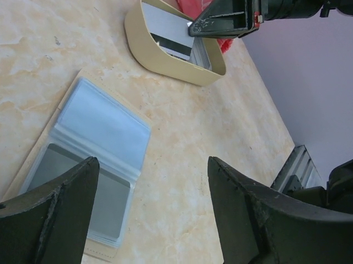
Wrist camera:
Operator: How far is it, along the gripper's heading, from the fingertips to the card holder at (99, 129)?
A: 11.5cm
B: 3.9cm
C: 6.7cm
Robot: C
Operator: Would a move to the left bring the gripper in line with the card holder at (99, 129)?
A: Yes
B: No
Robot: A
